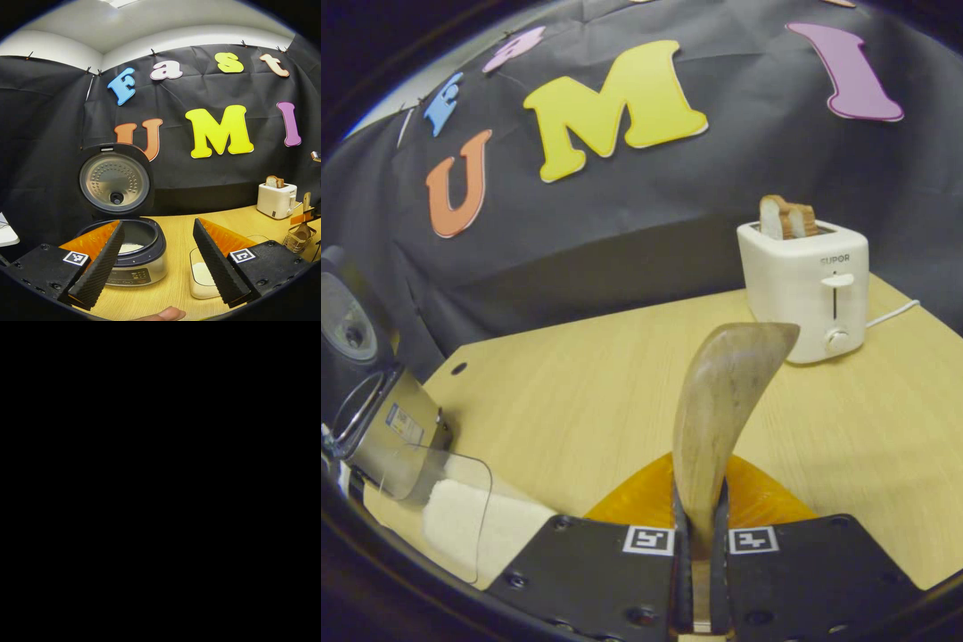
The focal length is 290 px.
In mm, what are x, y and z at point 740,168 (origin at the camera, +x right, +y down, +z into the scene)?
(146, -288, 404)

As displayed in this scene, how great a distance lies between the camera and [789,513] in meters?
0.07

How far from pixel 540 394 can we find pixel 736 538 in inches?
16.55

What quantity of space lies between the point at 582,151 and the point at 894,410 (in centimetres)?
65.6

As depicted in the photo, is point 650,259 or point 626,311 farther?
point 626,311

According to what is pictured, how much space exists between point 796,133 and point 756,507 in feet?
1.76

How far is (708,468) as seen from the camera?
78 millimetres

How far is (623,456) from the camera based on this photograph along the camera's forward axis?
0.885 feet

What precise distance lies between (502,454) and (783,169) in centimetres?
63.4

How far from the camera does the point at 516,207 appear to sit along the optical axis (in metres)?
0.58

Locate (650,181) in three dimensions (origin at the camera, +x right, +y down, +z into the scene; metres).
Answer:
(0.006, -0.279, 0.466)

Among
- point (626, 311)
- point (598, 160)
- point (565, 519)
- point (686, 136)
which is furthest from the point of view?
point (626, 311)

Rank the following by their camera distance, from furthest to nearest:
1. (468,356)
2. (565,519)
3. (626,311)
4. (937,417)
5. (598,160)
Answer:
1. (468,356)
2. (626,311)
3. (598,160)
4. (937,417)
5. (565,519)

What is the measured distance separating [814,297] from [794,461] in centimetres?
17.8

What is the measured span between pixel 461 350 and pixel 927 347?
3.660 ft

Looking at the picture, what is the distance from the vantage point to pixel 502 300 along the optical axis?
719 mm

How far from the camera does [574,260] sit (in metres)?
0.59

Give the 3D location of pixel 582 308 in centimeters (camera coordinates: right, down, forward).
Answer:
(-13.6, -3.3, 66.3)

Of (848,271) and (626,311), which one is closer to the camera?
(848,271)

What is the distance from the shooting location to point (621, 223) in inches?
20.58

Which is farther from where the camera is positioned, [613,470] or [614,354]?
[614,354]

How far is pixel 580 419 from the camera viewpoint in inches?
13.64

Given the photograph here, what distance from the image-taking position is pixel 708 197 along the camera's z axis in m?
0.45
